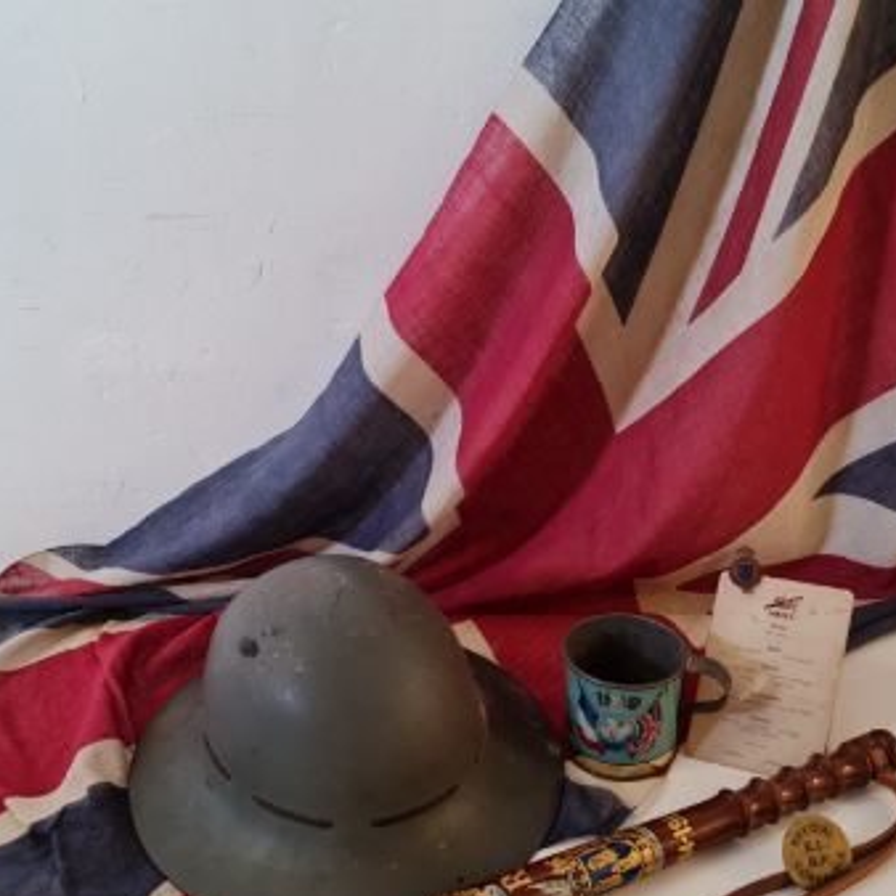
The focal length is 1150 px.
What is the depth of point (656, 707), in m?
0.91
